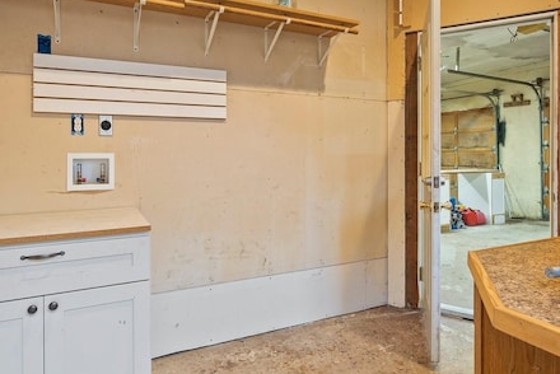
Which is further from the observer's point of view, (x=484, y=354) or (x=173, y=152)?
(x=173, y=152)

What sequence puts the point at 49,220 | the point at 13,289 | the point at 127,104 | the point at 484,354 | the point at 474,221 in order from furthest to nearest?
the point at 474,221, the point at 127,104, the point at 49,220, the point at 13,289, the point at 484,354

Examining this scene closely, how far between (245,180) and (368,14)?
1.55 metres

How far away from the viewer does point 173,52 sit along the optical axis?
7.21 feet

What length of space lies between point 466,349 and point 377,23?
226cm

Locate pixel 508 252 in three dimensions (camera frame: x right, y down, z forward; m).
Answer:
(0.67, 0.19, 1.17)

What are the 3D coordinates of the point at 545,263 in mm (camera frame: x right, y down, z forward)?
(688, 196, 1038)

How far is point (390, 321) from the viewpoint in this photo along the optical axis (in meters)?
2.75

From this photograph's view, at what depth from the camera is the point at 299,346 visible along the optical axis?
2420mm

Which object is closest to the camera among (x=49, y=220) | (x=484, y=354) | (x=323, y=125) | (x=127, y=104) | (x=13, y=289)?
(x=484, y=354)

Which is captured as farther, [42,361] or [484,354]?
[42,361]

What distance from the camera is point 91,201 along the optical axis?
2059 millimetres

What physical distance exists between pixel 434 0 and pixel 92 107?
189cm

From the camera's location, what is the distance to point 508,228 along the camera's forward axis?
6.28 metres

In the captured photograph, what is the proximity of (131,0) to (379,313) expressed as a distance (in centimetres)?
256

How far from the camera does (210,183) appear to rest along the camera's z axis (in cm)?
237

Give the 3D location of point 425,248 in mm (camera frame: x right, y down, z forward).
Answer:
(862, 357, 2352)

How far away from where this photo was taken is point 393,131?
2.90 m

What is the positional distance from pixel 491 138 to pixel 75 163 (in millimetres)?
7636

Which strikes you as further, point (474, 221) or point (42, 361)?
point (474, 221)

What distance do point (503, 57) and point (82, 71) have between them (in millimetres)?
5354

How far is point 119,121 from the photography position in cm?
209

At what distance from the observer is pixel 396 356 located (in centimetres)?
231
